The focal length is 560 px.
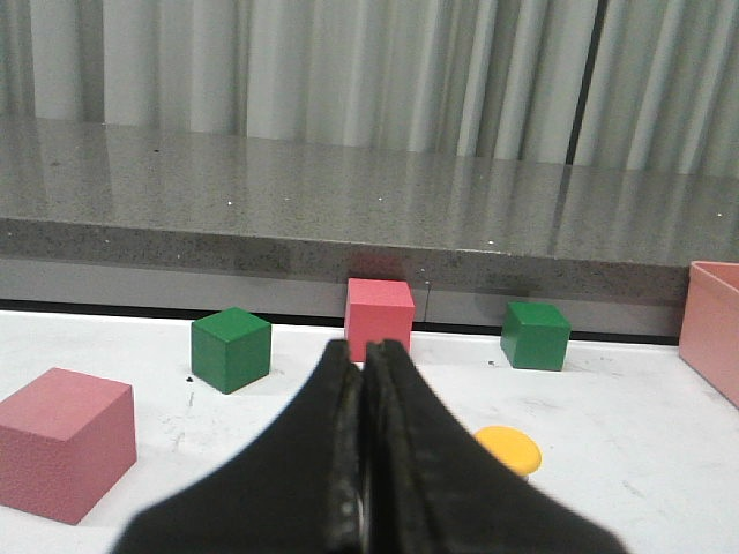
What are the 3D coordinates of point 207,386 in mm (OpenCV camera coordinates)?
(-136, 112, 474)

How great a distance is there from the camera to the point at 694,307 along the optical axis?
0.570 meters

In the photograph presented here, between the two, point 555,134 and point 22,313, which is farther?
point 555,134

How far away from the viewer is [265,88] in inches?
43.83

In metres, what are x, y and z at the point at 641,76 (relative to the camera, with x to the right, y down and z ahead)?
(0.548, -0.353, 1.154)

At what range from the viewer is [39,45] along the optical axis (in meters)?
1.060

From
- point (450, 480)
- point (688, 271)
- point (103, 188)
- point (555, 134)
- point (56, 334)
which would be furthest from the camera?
point (555, 134)

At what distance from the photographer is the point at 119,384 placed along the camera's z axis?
366 millimetres

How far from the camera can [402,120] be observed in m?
1.168

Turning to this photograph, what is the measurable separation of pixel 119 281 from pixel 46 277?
70mm

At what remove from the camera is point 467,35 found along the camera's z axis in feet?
3.672

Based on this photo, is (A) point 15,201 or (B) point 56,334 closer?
(B) point 56,334

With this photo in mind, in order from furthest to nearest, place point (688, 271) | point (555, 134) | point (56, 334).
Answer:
point (555, 134)
point (688, 271)
point (56, 334)

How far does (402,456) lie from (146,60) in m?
1.181

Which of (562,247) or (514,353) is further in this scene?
(562,247)

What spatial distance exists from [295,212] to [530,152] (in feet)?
2.403

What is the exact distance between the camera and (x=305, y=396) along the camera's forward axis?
9.5 centimetres

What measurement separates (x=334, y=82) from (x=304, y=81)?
2.38 inches

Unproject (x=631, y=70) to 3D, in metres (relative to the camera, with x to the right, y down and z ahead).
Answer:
(0.526, -0.364, 1.153)

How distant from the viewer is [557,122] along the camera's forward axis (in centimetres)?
117.7

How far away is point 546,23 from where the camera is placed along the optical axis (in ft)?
3.714

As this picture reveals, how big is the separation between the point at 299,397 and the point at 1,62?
1280 mm

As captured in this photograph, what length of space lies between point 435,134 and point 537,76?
0.773ft
